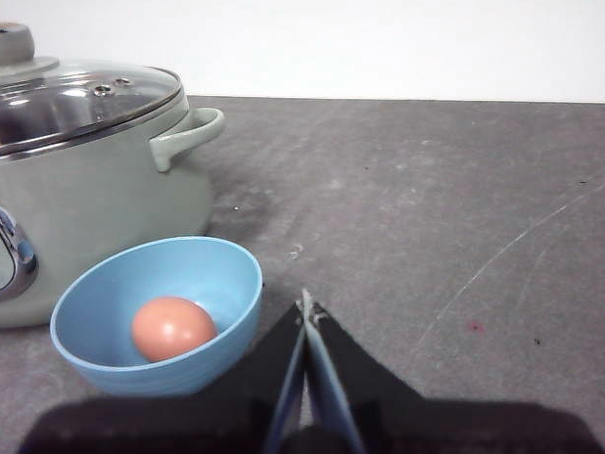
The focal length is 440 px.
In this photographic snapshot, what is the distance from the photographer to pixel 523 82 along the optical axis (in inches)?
27.42

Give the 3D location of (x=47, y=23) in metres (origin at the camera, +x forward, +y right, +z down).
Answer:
(0.927, -0.531, -0.424)

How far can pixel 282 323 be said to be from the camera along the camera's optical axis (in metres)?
0.112

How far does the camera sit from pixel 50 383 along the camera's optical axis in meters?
0.284

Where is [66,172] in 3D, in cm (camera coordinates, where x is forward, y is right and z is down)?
(27.2, -14.4, -3.3)

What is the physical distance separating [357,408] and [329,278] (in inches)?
11.27

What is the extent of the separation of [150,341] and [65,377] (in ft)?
0.233

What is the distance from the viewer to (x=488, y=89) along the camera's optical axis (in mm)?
721

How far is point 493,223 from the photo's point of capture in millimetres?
406

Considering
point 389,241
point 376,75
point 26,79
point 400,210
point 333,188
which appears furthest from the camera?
point 376,75

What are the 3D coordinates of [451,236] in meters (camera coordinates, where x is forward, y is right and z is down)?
(0.395, 0.134, 0.008)

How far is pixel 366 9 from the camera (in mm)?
722

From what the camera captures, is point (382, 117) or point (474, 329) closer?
point (474, 329)

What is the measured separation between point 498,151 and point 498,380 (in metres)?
0.363

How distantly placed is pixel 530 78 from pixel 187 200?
1.972 ft

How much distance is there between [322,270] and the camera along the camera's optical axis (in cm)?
36.7

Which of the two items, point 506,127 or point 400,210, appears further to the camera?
point 506,127

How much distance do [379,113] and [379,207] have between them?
32.1cm

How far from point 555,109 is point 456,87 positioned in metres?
0.154

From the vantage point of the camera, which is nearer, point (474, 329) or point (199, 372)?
point (199, 372)

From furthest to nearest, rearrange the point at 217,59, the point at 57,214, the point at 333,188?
1. the point at 217,59
2. the point at 333,188
3. the point at 57,214

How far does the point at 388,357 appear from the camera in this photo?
282 millimetres

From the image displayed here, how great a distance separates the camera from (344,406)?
0.258 ft
